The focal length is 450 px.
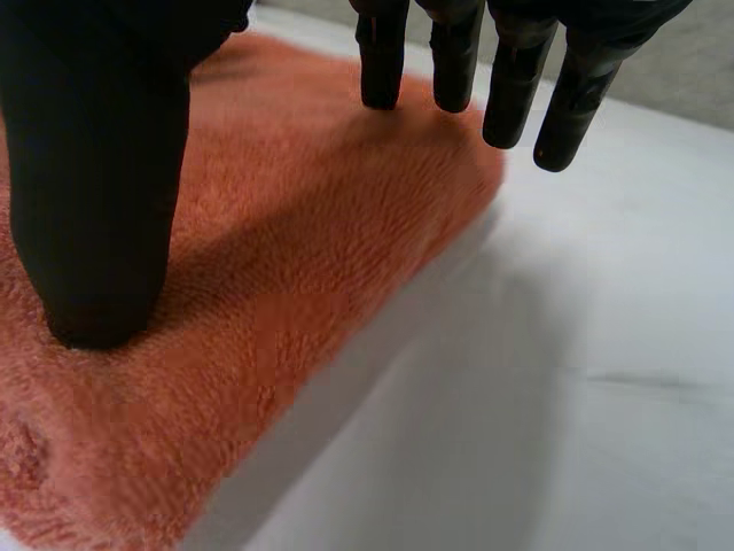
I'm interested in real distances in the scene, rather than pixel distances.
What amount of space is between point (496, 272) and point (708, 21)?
499 millimetres

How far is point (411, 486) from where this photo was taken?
0.113 m

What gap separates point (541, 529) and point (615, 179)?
0.899 ft

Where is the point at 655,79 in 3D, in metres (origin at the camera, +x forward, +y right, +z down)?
(0.528, 0.345, -0.227)

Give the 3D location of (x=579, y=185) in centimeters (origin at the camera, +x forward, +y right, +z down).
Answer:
(29.3, 14.1, -5.6)

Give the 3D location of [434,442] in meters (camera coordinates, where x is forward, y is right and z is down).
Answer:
(0.125, 0.020, 0.047)

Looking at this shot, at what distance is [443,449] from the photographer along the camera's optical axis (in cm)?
12.3

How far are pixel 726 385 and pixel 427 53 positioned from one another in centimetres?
62.0

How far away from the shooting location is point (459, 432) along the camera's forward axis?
129 mm

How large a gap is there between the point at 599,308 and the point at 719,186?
0.235 metres

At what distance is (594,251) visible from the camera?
0.735 feet

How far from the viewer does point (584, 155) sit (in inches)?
13.58

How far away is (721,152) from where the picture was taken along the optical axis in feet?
1.368

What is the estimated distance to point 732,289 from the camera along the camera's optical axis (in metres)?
0.213

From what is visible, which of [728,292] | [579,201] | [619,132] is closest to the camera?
[728,292]

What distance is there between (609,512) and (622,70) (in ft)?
1.914

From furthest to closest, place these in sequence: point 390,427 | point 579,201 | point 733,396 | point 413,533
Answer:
point 579,201
point 733,396
point 390,427
point 413,533

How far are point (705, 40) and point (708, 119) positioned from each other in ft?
0.276

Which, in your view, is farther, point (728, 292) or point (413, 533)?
point (728, 292)

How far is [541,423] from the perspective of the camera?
13.6cm

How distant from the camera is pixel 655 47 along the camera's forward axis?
517 mm

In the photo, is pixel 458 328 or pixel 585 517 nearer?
pixel 585 517
